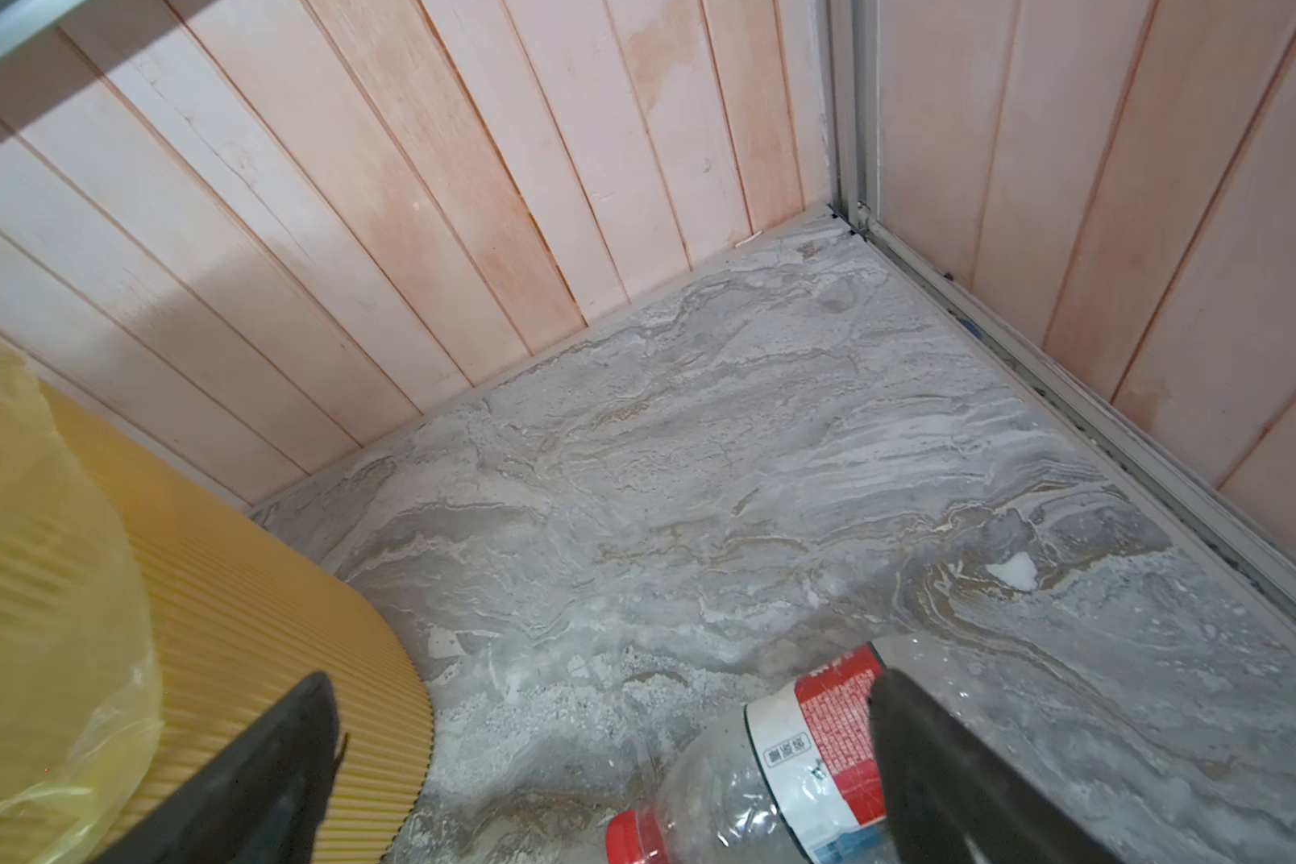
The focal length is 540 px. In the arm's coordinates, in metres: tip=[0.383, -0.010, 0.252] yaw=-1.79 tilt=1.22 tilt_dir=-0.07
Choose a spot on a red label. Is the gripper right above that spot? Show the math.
Red label: at (777, 774)
Where the gripper would land: (785, 824)
Offset right in the picture ≈ 0.001 m
Offset up in the picture ≈ 0.016 m
Picture right, in the arm's axes = (cos(yaw), sin(yaw)) = (cos(-1.79), sin(-1.79)) = (-0.217, -0.976)
Picture up, in the arm's axes = (-sin(yaw), cos(yaw)) = (0.976, -0.217)
Move = offset right × picture right + offset up × picture up = 0.001 × (-0.217, -0.976) + 0.016 × (0.976, -0.217) = (0.015, -0.004) m
New position = tip + move = (0.383, -0.010) + (0.015, -0.004) = (0.398, -0.014) m
Distance to move = √(0.015² + (-0.004)²) = 0.016 m
Lined up (within 0.02 m)? 0.016 < 0.02, so yes
